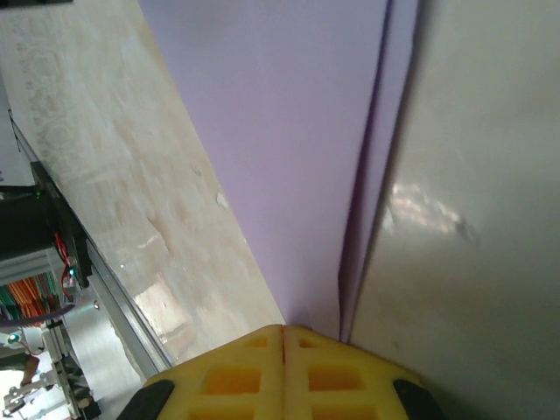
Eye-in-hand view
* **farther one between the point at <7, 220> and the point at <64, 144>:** The point at <7, 220>.
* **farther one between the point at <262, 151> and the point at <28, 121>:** The point at <28, 121>.
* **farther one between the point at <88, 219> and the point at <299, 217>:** The point at <88, 219>.
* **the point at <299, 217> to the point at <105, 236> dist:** 207 millimeters.
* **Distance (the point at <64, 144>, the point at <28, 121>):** 195 millimeters.
